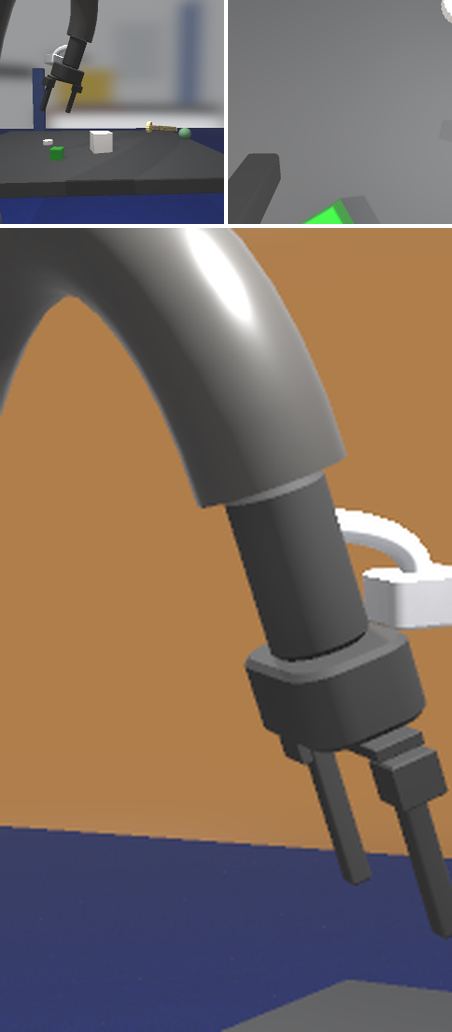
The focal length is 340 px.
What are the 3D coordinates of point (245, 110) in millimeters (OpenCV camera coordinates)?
(-68, -1, 250)

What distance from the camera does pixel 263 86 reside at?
9.79 inches

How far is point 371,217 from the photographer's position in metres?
0.230

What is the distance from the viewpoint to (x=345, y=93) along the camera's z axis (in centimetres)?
23.9

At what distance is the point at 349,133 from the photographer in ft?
0.776

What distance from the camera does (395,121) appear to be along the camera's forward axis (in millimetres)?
232

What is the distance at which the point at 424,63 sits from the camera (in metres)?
0.231

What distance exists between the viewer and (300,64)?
0.245 m

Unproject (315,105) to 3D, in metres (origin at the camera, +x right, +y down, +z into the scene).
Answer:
(-0.017, -0.005, 0.242)

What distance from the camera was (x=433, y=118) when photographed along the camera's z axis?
8.97 inches

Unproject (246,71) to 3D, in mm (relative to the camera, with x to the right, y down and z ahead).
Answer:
(-67, -29, 252)

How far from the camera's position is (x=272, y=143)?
24.5 cm
